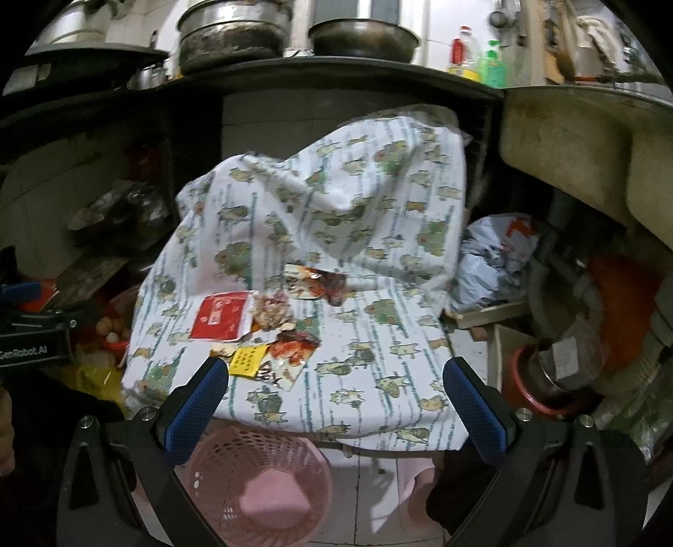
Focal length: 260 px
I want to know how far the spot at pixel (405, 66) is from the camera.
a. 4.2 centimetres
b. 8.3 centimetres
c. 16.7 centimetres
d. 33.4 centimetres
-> d
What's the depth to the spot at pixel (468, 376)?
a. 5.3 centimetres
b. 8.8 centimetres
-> b
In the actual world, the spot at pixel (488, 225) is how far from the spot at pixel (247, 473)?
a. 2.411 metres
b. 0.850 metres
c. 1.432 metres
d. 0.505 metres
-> b
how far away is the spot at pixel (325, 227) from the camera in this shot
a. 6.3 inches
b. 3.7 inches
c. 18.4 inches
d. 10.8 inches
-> c
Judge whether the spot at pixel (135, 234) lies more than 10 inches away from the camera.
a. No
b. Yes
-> b
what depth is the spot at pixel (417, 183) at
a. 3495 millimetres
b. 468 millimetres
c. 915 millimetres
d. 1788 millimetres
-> b
